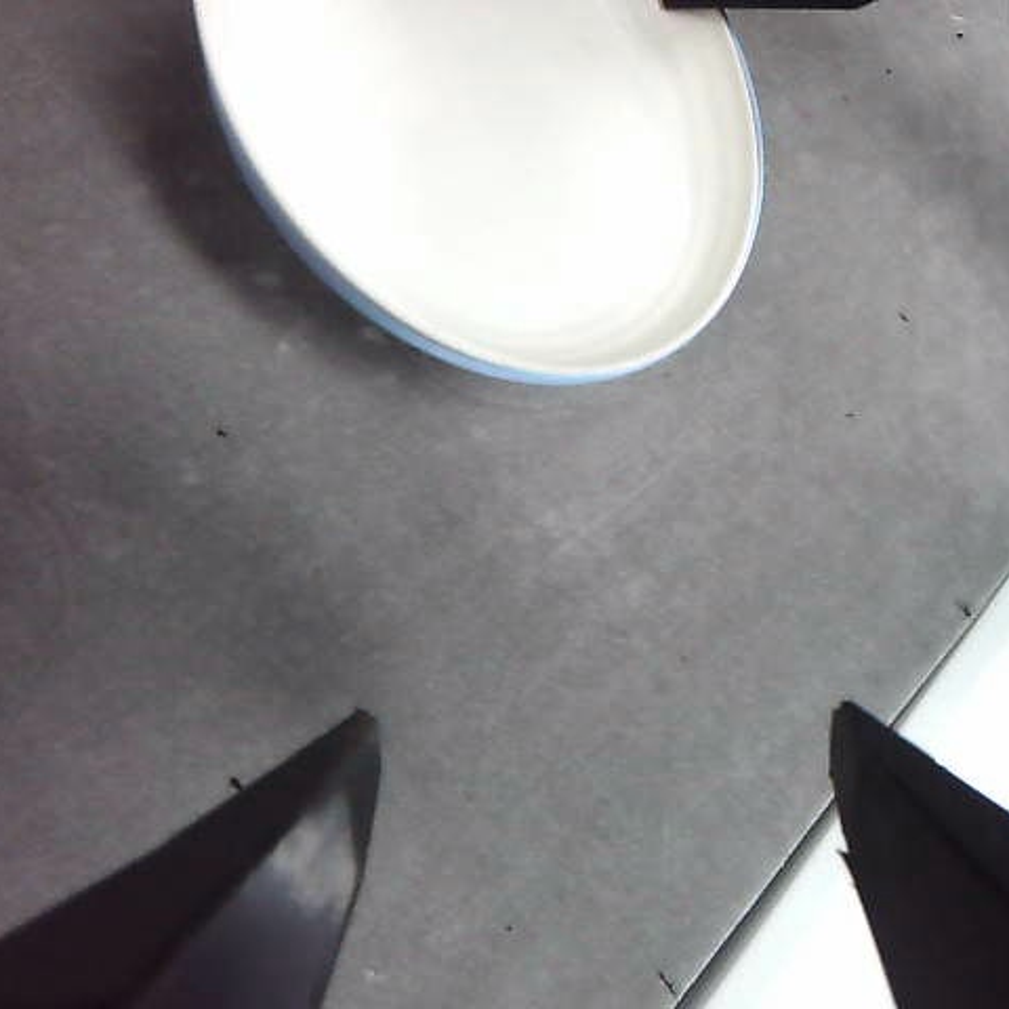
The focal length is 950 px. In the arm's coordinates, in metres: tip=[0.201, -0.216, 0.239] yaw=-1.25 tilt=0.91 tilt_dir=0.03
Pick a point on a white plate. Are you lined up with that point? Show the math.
White plate: pixel (520, 179)
Where the gripper would land, going straight down: (379, 912)
Offset right in the picture ≈ 0.016 m
Offset up in the picture ≈ 0.258 m
Picture right, in the arm's axes = (cos(yaw), sin(yaw)) = (cos(-1.25), sin(-1.25)) = (0.315, -0.949)
Picture up, in the arm's axes = (-sin(yaw), cos(yaw)) = (0.949, 0.315)
Move = offset right × picture right + offset up × picture up = 0.016 × (0.315, -0.949) + 0.258 × (0.949, 0.315) = (0.250, 0.066) m
Target = tip + move = (0.201, -0.216) + (0.250, 0.066) = (0.451, -0.150) m
Distance to move = √(0.250² + 0.066²) = 0.259 m
Lined up (within 0.02 m)? 0.259 ≥ 0.02, so no
